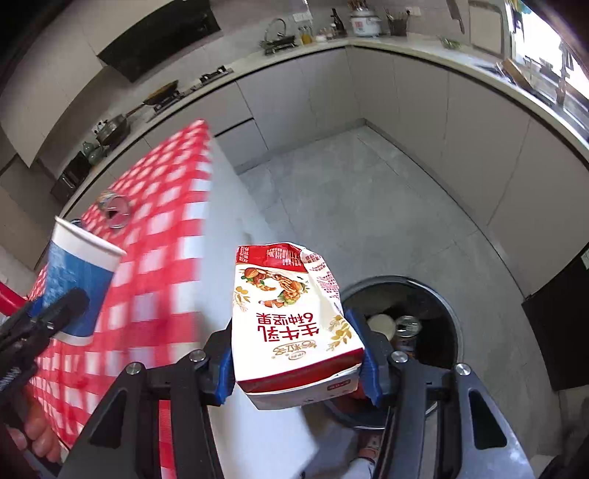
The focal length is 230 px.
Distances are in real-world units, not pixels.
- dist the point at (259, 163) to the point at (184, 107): 78.8 centimeters
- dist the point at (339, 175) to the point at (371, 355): 153.8 centimeters
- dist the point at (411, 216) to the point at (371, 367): 127.4 centimeters
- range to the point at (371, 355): 7.8 centimeters
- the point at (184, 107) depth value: 116.4 centimeters
